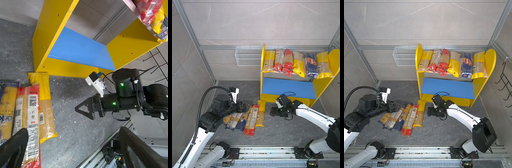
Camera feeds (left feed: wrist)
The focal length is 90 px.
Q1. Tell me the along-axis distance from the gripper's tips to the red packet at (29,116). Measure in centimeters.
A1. about 17.9 centimeters

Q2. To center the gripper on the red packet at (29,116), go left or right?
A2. left

